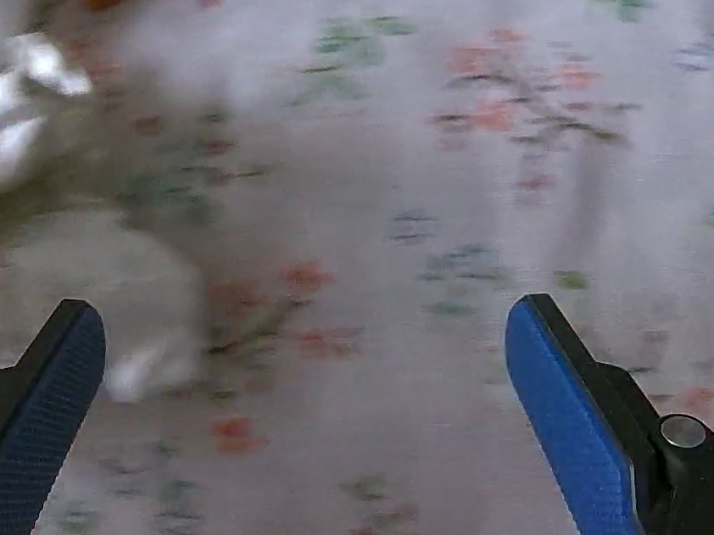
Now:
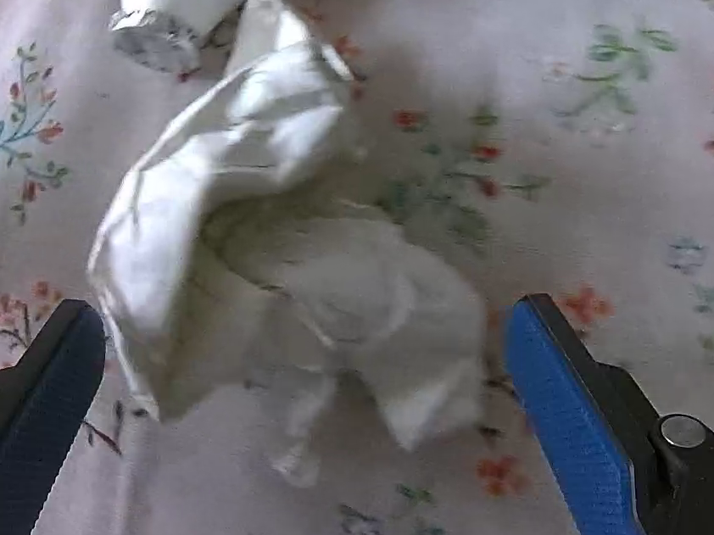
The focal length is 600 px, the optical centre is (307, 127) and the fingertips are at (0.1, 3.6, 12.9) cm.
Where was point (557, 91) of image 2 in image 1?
[284, 85]
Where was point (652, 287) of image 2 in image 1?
[375, 258]
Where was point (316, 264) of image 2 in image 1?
[34, 247]
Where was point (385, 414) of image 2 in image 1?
[107, 376]
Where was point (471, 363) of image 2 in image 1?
[183, 330]
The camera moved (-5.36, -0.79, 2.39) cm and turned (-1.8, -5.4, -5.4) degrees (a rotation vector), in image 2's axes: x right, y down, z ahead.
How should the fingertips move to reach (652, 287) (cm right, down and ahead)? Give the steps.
Match in image 1: (375, 258)
Lens distortion: too large to triangulate
Estimated depth ≈ 12.0 cm
Right of the camera ≈ 8.1 cm
Down from the camera ≈ 3.7 cm
From the fingertips = (right, down, depth) - fingertips = (8.1, 3.7, 12.0) - (0.1, 3.6, 12.9) = (8.0, 0.1, -0.9) cm
Would the fingertips close on that exact spot? no
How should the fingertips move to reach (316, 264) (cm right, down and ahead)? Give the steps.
Match in image 1: (34, 247)
Lens distortion: too large to triangulate
Estimated depth ≈ 10.4 cm
Right of the camera = (x - centre x) * depth / focal length = (316 - 307) * 10.4 / 600 = 0.2 cm
Down from the camera = (y - centre y) * depth / focal length = (264 - 127) * 10.4 / 600 = 2.4 cm
From the fingertips = (right, down, depth) - fingertips = (0.2, 2.4, 10.4) - (0.1, 3.6, 12.9) = (0.1, -1.2, -2.5) cm
Would the fingertips close on that exact spot? no
